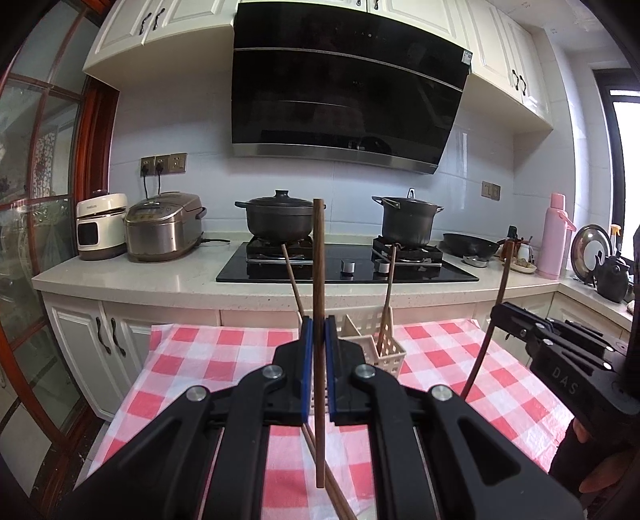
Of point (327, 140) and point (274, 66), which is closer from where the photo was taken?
point (274, 66)

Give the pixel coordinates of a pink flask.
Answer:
[556, 236]

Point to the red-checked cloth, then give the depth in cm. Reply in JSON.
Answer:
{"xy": [224, 360], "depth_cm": 43.7}

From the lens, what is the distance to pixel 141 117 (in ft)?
2.721

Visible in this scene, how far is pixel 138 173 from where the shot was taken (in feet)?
2.990

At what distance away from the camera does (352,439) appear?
0.925ft

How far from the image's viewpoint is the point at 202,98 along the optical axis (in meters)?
0.862

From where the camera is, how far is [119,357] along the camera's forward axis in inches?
21.41

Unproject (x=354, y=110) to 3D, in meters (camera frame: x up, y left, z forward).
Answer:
(0.583, -0.134, 0.807)

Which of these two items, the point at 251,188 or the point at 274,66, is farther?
the point at 251,188

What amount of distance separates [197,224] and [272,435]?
2.560 feet

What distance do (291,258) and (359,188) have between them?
21.38 inches

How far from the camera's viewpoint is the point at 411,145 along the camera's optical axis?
0.924 metres

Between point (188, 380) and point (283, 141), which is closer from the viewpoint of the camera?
point (188, 380)

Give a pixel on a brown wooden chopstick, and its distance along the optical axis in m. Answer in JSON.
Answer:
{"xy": [319, 256], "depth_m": 0.121}

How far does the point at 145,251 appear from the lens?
0.659 meters

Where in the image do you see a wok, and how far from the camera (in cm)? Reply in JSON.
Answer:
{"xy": [470, 244], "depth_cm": 99.6}

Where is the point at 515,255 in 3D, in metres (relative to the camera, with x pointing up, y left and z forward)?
(0.041, -1.000, 0.963)

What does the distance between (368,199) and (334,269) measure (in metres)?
0.544

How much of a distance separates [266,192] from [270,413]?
1.067 metres

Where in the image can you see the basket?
(386, 354)

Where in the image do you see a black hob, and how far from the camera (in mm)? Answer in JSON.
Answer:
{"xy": [344, 268], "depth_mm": 668}

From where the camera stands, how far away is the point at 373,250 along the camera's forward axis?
973 millimetres
